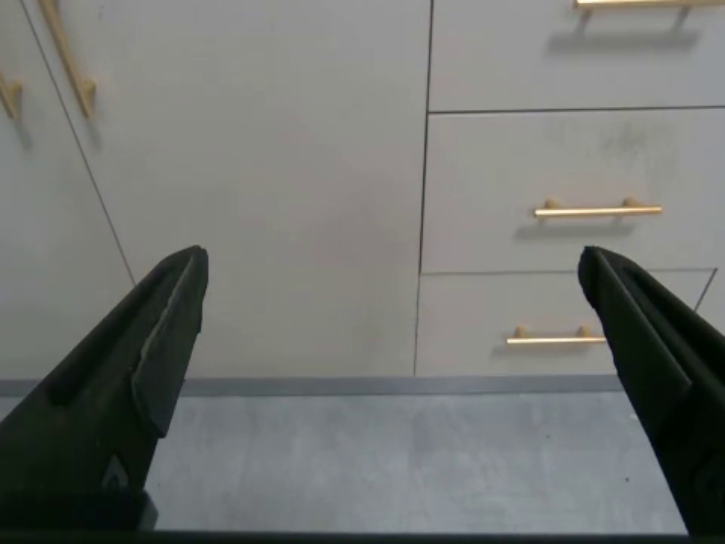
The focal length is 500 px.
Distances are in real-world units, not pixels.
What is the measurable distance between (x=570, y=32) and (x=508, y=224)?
216 millimetres

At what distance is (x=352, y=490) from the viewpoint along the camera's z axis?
0.74 metres

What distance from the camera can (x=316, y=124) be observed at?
1.737 ft

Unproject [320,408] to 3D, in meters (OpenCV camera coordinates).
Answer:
(-0.070, 0.232, 0.839)

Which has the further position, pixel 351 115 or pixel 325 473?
pixel 325 473

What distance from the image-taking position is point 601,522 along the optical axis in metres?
0.70

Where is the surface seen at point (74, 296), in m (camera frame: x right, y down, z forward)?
(-0.404, 0.035, 0.694)

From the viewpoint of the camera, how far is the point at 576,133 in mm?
534

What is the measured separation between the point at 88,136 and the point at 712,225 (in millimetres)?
746

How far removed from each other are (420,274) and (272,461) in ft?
1.29

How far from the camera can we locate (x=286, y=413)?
2.755 ft

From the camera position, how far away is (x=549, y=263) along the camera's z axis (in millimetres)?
640

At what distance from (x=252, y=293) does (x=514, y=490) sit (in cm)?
47.8

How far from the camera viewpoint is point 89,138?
0.55 meters

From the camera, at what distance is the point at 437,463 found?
76.2 cm

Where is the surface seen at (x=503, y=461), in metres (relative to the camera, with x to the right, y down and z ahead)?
(0.218, 0.293, 0.763)

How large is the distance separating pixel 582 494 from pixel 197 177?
69.1cm

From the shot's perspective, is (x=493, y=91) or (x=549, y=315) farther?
(x=549, y=315)

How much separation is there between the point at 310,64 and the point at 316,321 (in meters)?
0.35

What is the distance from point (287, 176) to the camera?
568 mm

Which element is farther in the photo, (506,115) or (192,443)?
(192,443)
